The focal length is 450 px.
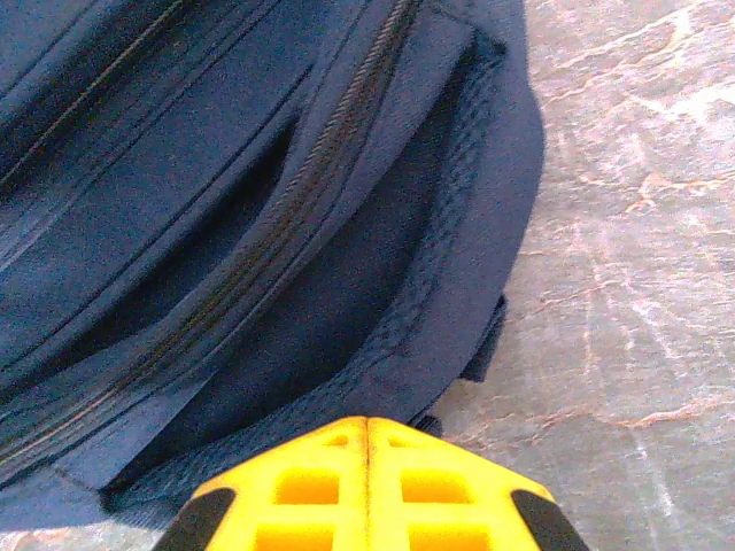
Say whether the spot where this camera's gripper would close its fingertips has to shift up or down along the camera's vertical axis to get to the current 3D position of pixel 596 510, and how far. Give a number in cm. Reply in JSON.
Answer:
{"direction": "down", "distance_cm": 3.5}

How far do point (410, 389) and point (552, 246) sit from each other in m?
0.07

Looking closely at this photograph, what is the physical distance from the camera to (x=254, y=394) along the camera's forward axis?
0.13 meters

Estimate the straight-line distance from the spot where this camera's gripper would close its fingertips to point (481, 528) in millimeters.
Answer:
38

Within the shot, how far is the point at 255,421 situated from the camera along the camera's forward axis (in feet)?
0.43

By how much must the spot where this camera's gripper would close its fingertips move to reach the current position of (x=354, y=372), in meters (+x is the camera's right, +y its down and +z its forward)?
(-0.005, -0.009, 0.025)

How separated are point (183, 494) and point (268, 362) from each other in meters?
0.04

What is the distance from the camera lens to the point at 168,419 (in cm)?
13.2

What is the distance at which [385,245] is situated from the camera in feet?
0.42

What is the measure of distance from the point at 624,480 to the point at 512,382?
41mm

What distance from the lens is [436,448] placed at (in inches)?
2.99

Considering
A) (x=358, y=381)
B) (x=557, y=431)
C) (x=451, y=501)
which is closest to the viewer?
(x=451, y=501)

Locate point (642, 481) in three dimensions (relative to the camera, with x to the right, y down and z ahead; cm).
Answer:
(7.8, 6.1, 12.8)

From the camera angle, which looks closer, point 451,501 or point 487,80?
point 451,501

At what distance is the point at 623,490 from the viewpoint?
129 millimetres

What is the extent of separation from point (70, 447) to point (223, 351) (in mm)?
60

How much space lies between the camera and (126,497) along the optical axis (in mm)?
135

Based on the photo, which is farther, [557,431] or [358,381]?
[557,431]

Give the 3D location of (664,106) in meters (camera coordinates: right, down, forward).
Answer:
(0.094, -0.053, 0.143)

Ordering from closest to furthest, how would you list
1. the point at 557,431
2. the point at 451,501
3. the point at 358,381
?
the point at 451,501
the point at 358,381
the point at 557,431

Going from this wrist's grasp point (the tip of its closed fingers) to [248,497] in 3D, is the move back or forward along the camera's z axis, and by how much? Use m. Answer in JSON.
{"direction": "back", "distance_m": 0.032}

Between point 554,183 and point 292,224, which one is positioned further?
point 554,183

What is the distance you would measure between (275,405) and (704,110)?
0.16 metres

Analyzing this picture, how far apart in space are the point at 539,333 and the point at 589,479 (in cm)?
4.5

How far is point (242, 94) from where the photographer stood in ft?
0.45

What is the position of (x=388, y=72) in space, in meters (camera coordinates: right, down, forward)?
(0.004, -0.053, 0.119)

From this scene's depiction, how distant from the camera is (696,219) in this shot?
0.445ft
